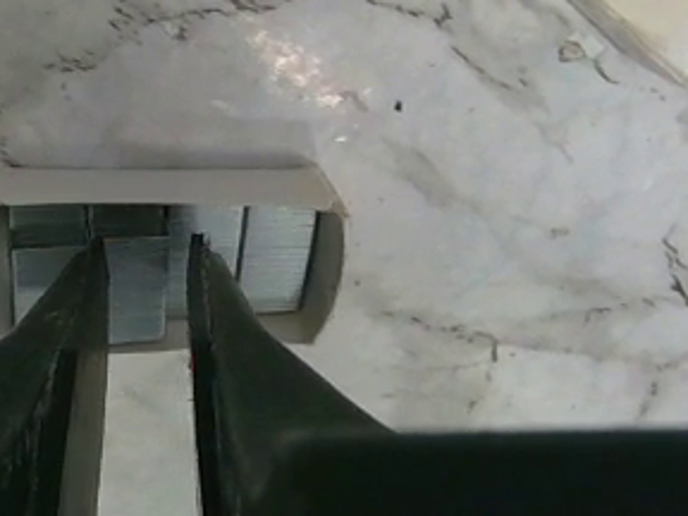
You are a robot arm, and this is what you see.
Out of pixel x=70, y=352 and pixel x=471, y=154, closest to the camera is pixel x=70, y=352.
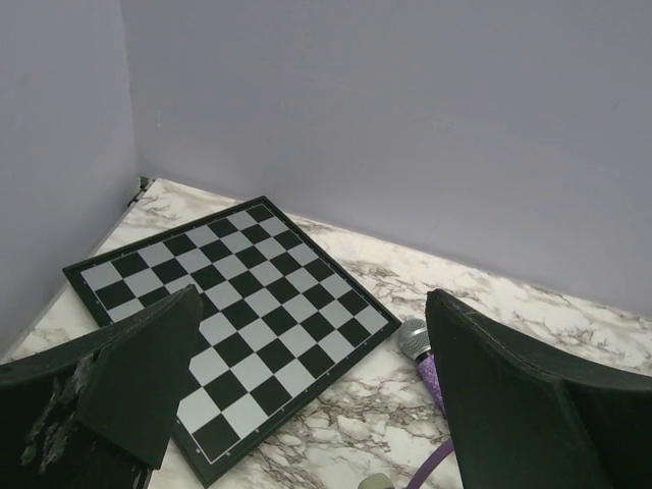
Out of pixel x=525, y=250 and pixel x=266, y=365, closest to the camera is pixel x=266, y=365.
